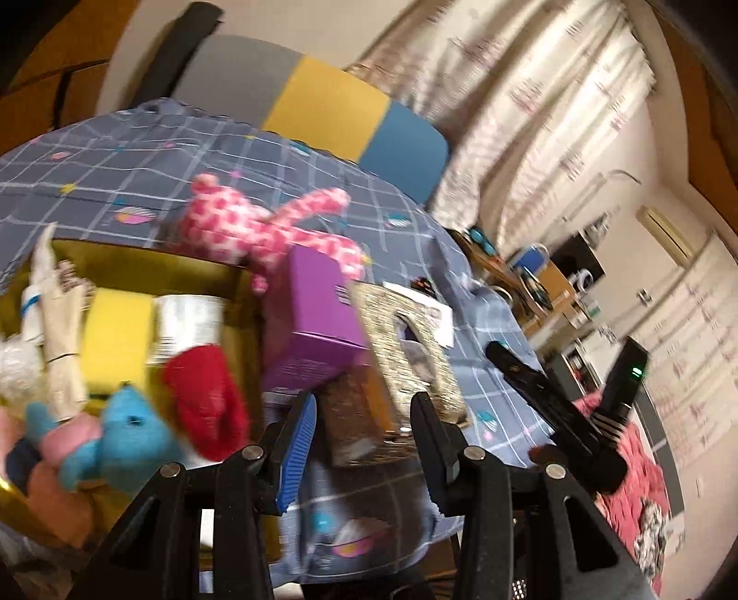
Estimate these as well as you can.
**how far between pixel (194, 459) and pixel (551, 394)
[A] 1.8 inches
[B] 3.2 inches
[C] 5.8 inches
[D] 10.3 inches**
D

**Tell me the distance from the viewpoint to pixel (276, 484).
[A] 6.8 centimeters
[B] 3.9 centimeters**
A

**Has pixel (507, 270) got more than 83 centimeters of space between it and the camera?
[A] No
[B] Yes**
B

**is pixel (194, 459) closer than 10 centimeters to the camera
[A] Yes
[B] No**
B

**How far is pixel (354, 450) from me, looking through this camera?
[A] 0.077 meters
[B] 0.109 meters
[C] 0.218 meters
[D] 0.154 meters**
C

